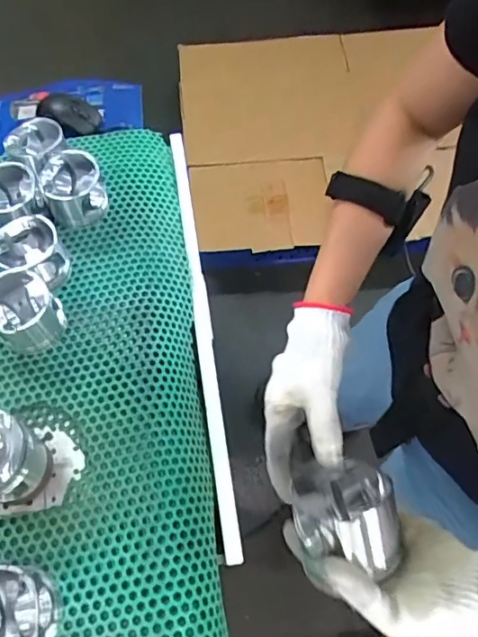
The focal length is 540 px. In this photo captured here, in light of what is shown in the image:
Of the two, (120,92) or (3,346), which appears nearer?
(3,346)

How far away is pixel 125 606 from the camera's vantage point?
0.524 meters

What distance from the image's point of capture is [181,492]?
22.85 inches

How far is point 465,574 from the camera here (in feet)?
1.325

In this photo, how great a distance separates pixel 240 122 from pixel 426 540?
5.188 feet

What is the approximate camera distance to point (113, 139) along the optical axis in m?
0.800

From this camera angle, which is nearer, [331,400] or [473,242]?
[473,242]

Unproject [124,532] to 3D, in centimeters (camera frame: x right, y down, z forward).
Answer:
(-11.7, 21.7, 55.1)

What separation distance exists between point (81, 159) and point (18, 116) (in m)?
0.225

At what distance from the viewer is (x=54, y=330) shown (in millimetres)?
631

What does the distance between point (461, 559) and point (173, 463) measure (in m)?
0.295

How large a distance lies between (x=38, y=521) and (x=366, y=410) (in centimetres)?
45.8

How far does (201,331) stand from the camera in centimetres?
74.1

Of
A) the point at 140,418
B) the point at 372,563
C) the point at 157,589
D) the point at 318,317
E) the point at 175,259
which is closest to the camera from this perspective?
the point at 372,563

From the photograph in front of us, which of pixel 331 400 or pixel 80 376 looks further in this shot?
pixel 80 376

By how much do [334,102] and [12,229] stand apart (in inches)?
60.37

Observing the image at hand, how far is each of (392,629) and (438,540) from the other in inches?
3.06

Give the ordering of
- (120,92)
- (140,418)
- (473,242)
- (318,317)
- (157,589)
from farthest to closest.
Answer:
(120,92)
(140,418)
(157,589)
(318,317)
(473,242)

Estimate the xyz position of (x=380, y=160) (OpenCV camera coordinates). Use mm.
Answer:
(119, -134, 454)

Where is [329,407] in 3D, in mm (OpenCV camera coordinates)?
(72, 71, 439)

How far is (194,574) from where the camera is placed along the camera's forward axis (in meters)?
0.550

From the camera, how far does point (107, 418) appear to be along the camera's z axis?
0.599 metres

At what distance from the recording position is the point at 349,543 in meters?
0.402
